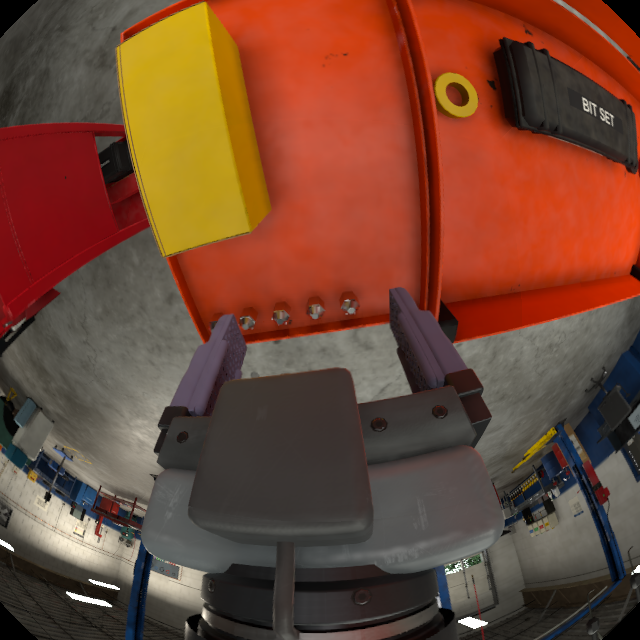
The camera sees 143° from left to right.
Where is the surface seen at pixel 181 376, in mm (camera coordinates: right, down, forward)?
(-1070, 436, 1756)

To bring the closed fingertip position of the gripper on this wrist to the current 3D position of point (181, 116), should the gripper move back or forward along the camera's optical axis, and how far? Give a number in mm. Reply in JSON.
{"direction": "back", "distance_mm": 40}

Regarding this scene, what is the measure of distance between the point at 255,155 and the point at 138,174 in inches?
4.30

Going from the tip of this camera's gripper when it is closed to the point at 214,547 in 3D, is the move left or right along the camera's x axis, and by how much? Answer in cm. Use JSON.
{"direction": "left", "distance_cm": 2.0}

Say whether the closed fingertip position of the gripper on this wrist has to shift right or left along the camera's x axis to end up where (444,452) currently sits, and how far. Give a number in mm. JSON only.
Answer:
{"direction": "right", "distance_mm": 36}

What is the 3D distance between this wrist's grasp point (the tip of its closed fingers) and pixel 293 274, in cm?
15.1

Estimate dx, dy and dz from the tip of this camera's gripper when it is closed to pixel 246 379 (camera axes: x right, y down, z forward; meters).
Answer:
(-0.013, 0.014, -0.101)

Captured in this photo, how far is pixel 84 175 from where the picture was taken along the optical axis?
1.505 ft

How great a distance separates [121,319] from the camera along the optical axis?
4.769 feet

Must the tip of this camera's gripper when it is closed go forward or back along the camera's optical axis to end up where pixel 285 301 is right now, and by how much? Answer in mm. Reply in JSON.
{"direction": "forward", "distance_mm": 158}

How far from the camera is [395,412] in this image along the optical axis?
67 mm

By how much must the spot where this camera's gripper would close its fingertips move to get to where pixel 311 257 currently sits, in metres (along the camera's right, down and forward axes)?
(-0.005, -0.071, 0.128)

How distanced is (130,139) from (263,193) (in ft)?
0.439

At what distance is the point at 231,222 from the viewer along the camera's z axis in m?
0.166

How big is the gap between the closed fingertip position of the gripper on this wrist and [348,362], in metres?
1.583

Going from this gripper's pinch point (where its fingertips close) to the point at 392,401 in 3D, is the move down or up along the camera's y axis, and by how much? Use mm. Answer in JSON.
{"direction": "down", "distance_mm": 24}

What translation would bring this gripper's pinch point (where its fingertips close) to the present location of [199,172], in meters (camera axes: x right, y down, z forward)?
(-0.079, -0.101, -0.015)

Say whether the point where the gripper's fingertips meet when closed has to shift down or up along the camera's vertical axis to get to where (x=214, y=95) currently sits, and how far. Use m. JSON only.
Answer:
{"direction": "up", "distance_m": 0.148}

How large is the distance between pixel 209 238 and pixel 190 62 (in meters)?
0.138

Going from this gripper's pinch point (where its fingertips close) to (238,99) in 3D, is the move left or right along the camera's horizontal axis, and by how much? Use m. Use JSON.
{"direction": "left", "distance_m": 0.064}
